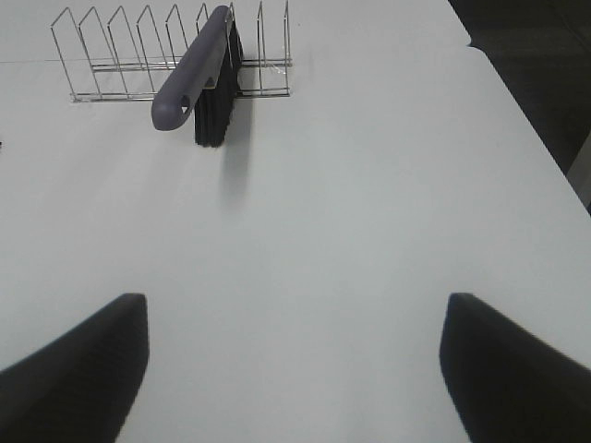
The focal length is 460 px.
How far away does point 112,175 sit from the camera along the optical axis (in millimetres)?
524

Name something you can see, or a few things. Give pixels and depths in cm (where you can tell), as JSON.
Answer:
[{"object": "wire rack", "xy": [120, 54]}, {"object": "brush", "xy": [199, 74], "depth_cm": 45.4}]

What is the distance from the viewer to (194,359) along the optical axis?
1.217 feet

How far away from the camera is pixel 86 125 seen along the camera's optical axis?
1.927 ft

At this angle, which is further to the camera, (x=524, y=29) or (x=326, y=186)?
(x=524, y=29)

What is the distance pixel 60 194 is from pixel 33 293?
0.418 feet

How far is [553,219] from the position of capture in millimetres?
467

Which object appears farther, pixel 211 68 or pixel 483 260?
pixel 211 68

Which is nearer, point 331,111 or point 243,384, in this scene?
point 243,384

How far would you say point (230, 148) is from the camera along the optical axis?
0.555 metres

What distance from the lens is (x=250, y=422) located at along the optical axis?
1.106 feet

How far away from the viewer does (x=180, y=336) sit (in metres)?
0.385

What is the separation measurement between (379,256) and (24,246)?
34.4 cm

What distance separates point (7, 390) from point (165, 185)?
0.452 m

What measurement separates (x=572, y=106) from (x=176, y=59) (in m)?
1.722

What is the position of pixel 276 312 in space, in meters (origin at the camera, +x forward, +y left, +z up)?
(0.399, 0.016, -0.092)

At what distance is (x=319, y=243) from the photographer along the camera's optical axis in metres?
0.450

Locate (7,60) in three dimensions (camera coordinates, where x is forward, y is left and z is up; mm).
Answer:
(698, 431, 217)
